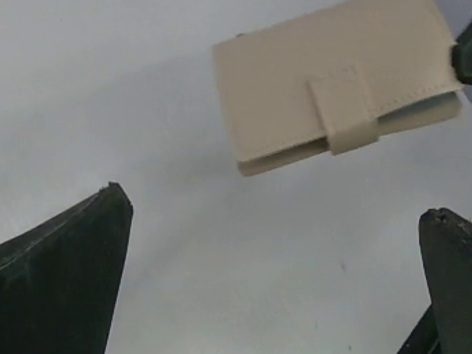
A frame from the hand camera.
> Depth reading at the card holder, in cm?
22.7
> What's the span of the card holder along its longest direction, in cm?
10.3
